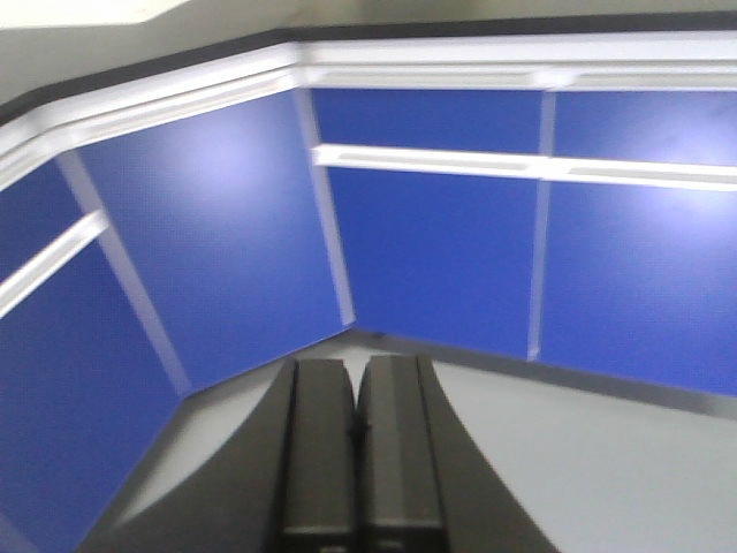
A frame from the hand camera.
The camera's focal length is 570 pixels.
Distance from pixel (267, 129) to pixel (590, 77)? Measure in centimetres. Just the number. 48.9
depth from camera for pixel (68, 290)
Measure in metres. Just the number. 0.864
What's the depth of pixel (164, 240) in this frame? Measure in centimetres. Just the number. 96.0
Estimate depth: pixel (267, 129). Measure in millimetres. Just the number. 936
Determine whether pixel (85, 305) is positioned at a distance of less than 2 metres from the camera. Yes
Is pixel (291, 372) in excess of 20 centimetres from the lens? No
